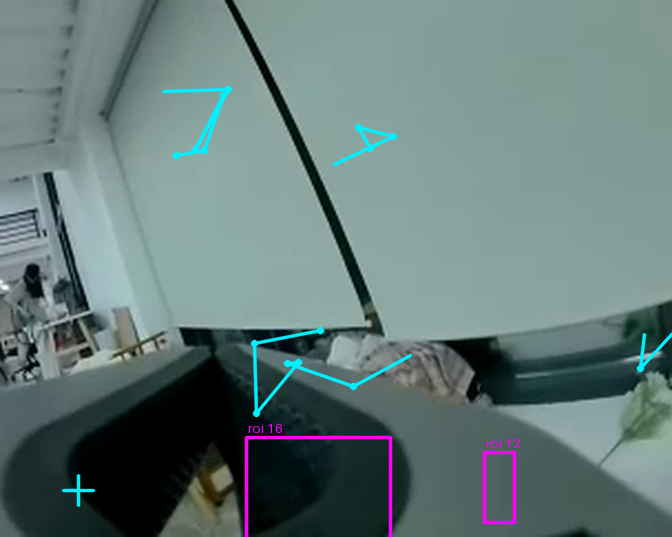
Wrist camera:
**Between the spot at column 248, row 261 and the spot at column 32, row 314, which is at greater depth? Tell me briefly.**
Farther: the spot at column 32, row 314

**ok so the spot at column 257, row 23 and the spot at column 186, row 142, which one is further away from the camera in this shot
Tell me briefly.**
The spot at column 186, row 142 sits farther back.

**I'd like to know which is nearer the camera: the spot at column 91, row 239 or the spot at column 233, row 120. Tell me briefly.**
the spot at column 233, row 120

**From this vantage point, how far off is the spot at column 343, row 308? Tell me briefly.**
1.26 meters.

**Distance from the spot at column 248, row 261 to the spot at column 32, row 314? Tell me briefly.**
Estimated: 3.31 meters.

